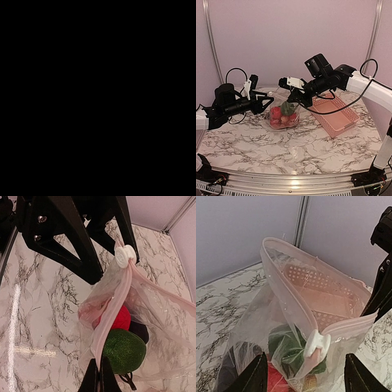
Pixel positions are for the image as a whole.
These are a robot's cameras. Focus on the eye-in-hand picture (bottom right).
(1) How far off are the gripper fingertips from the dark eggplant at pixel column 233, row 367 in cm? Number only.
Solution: 30.8
